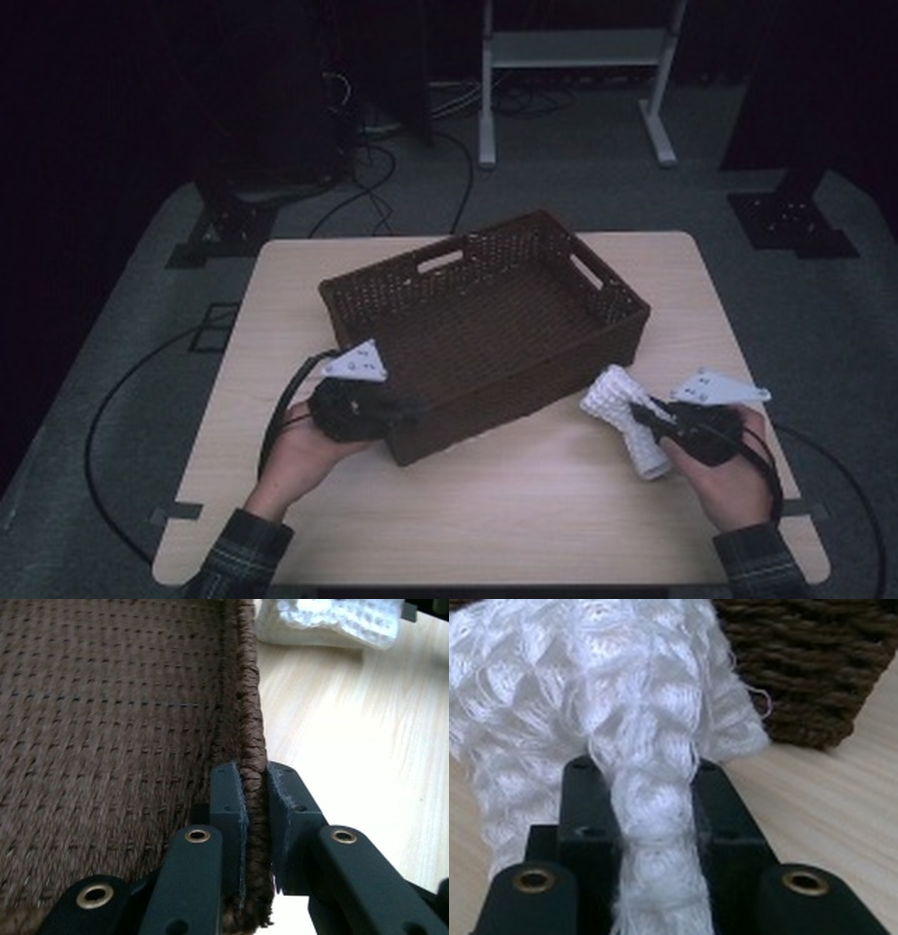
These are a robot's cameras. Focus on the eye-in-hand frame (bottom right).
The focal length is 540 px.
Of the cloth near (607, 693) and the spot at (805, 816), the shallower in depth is the cloth near (607, 693).
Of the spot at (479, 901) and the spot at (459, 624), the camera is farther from the spot at (479, 901).
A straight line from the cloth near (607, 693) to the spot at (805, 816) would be 14 cm long.
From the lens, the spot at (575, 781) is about 9 cm away.
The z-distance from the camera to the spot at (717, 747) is 15 cm.
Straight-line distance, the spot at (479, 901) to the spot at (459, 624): 9 cm.
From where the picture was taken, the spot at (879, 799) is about 22 cm away.
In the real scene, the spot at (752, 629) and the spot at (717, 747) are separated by 5 cm, point to point.
